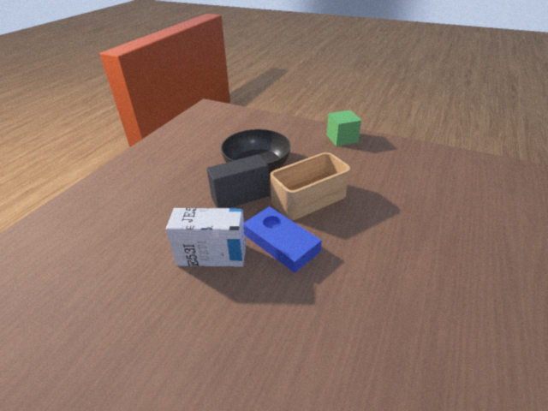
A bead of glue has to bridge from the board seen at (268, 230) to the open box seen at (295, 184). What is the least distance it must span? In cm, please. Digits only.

1.2

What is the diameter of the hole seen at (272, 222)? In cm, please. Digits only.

2.0

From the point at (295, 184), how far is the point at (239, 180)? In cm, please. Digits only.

7.7

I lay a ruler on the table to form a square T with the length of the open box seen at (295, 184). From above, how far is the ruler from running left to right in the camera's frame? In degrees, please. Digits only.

59

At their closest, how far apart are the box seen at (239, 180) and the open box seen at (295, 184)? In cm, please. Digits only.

0.6

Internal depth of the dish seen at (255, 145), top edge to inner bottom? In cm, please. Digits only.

2.6

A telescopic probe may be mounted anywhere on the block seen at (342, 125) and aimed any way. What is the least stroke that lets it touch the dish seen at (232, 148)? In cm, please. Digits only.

8.0

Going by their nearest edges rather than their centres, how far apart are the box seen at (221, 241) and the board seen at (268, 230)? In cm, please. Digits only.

0.9

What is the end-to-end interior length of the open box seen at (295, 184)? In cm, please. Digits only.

8.4

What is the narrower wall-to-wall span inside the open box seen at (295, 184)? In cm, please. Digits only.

4.2

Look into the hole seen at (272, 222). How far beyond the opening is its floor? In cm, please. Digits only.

0.7

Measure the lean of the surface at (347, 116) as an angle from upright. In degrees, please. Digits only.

90

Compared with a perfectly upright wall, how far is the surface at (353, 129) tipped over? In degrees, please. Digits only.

0

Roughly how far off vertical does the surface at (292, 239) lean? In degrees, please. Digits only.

90

